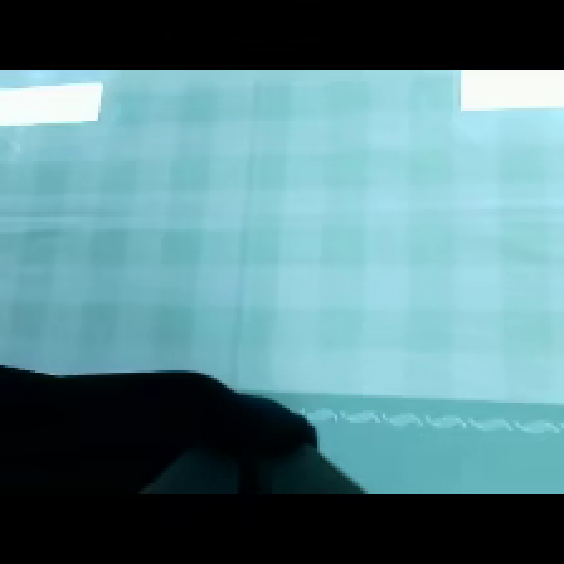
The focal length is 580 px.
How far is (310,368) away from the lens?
0.378 m

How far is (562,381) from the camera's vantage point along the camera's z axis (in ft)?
1.141

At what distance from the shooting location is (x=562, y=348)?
352 millimetres
